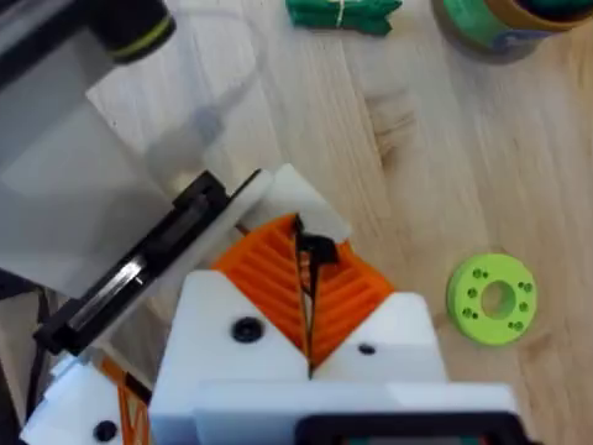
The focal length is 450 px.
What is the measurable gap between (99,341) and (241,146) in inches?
8.90

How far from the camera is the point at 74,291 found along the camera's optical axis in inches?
7.29

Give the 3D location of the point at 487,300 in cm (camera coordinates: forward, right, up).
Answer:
(44.7, 18.9, -7.8)

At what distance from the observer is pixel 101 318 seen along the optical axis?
207 mm

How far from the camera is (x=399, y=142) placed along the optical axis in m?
0.43

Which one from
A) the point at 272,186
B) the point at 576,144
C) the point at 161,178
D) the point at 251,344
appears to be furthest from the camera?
the point at 576,144

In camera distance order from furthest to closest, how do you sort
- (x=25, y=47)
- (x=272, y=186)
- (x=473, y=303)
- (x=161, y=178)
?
(x=473, y=303) → (x=161, y=178) → (x=272, y=186) → (x=25, y=47)

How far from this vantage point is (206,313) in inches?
5.44

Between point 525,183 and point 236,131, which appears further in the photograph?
point 525,183

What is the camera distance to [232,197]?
0.707 feet

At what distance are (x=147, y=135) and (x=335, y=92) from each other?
0.17 metres

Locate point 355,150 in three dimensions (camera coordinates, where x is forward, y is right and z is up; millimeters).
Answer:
(422, 55, 68)

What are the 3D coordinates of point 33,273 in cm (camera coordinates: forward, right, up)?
(16.0, -9.2, -1.8)

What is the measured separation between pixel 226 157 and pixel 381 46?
181mm

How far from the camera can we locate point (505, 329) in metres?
0.43

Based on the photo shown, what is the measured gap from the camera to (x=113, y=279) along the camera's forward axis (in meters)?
0.20

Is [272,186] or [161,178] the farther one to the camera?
[161,178]

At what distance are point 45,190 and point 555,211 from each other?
47.4cm

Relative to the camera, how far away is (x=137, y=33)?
107 millimetres

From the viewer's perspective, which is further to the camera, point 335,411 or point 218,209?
point 218,209

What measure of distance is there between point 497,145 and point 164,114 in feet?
1.05

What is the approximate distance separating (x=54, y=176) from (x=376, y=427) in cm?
11.7

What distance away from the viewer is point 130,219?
7.16 inches
